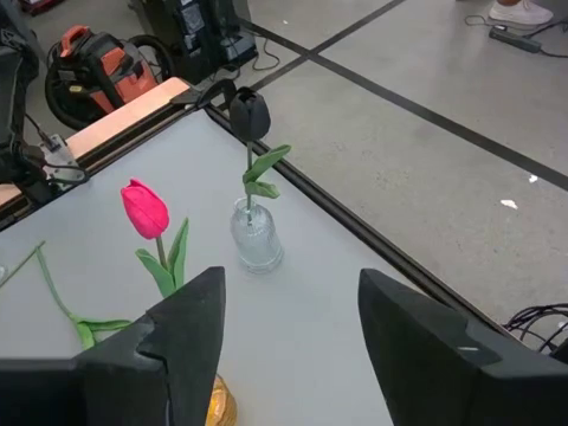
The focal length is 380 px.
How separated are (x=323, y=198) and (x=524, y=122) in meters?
1.67

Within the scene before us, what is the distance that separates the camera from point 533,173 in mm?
1672

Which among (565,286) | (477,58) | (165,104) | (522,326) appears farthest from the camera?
(477,58)

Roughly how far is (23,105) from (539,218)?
1.73m

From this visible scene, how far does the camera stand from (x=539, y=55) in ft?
6.97

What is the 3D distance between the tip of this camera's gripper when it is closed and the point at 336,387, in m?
0.40

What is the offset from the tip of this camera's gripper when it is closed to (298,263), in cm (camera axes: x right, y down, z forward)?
(1.8, 5.5, 45.9)

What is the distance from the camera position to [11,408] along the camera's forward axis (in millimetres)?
34

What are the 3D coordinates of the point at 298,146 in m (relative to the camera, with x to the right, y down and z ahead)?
(0.071, -0.339, 1.957)

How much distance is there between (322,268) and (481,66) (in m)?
2.06

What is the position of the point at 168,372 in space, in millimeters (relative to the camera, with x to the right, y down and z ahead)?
(-18, 24, 57)

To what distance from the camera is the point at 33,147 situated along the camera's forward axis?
0.67 metres

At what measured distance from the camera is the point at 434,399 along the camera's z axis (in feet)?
0.23

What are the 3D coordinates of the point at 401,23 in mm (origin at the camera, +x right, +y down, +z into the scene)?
(748, -1216, 2499)

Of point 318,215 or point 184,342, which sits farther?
point 318,215

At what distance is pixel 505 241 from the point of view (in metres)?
1.50

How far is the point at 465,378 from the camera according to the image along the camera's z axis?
2.45 inches

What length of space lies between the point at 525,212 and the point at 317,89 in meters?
1.22

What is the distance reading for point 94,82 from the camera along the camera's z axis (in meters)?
1.75

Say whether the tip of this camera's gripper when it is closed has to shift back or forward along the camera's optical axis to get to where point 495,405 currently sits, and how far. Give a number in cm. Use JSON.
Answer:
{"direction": "back", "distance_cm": 5.3}

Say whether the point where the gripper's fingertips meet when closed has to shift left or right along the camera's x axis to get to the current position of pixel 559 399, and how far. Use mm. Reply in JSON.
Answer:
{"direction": "right", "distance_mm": 29}

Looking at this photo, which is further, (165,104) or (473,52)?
(473,52)

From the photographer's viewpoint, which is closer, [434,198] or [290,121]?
[434,198]

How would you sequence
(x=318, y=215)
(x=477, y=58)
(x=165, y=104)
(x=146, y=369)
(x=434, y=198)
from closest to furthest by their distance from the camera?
(x=146, y=369)
(x=318, y=215)
(x=165, y=104)
(x=434, y=198)
(x=477, y=58)

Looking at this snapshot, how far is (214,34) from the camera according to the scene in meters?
2.30

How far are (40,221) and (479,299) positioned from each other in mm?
1371

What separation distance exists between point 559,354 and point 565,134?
54.68 inches
